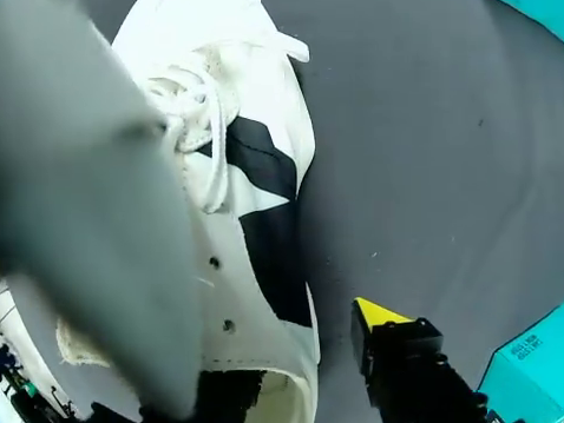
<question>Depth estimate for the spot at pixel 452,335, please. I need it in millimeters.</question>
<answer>167 mm, roughly.</answer>
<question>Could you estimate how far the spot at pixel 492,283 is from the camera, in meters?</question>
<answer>I'd estimate 0.159 m.</answer>
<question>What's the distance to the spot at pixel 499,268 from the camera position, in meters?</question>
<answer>About 0.157 m.</answer>
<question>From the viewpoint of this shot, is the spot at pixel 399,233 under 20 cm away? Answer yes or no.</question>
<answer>Yes.</answer>
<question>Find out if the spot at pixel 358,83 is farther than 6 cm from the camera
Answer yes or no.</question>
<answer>Yes.</answer>
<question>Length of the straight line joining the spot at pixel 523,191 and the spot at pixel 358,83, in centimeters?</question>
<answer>It comes to 18.4 cm.</answer>
